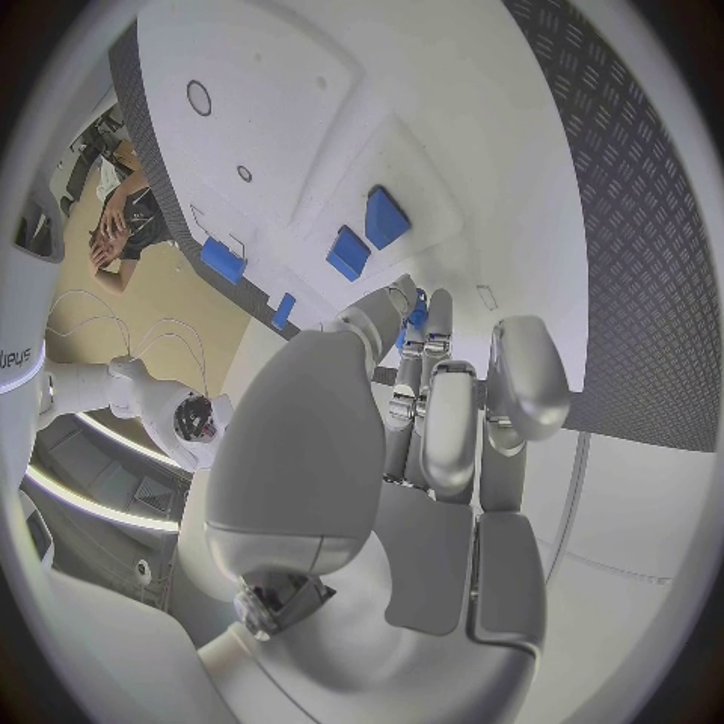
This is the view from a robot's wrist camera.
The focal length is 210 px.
<question>camera to the spot at pixel (x=435, y=168) distance pls</question>
<answer>I'd say 6.8 cm.</answer>
<question>The spot at pixel (x=504, y=261) vs the spot at pixel (x=355, y=237): is the first one farther from the camera?</question>
<answer>No</answer>
<question>Please tell me the depth of the spot at pixel (x=242, y=213) as seen from the camera.</question>
<answer>Approximately 15.0 cm.</answer>
<question>In terms of distance from the camera, by what margin does the spot at pixel (x=230, y=314) exceed the spot at pixel (x=267, y=187)?</question>
<answer>by 127.8 cm</answer>
<question>Find the depth of the spot at pixel (x=337, y=282).</question>
<answer>The depth is 18.6 cm.</answer>
<question>I'd like to know the distance between the spot at pixel (x=242, y=213) and the spot at pixel (x=230, y=314).</question>
<answer>Around 156.9 cm.</answer>
